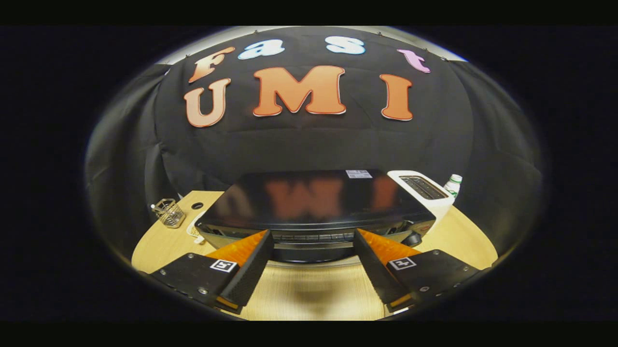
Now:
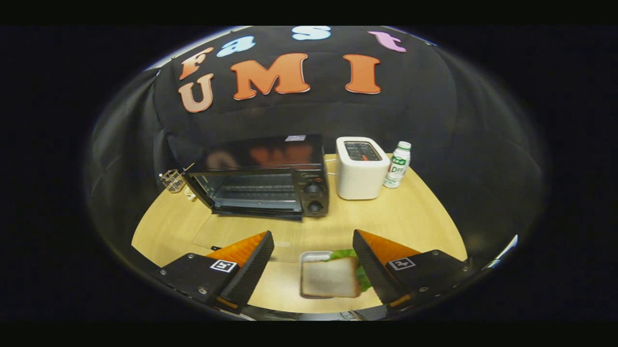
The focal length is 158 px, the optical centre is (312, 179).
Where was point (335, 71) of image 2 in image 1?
[371, 92]
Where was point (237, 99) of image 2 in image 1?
[257, 115]
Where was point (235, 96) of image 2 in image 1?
[255, 111]
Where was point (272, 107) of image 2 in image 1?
[299, 130]
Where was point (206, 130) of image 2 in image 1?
[212, 151]
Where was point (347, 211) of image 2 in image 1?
hidden
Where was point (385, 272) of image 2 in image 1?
on the gripper
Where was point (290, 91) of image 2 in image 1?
[323, 112]
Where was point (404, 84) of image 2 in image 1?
[431, 112]
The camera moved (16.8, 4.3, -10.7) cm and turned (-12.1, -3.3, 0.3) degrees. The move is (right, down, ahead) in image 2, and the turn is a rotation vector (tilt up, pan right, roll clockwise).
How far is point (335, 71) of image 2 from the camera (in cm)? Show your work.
Match in image 1: (371, 92)
Lens distortion: too large to triangulate
Depth ≈ 52.0 cm
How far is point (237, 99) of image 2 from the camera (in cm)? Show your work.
Match in image 1: (257, 115)
Lens distortion: too large to triangulate
Depth ≈ 60.7 cm
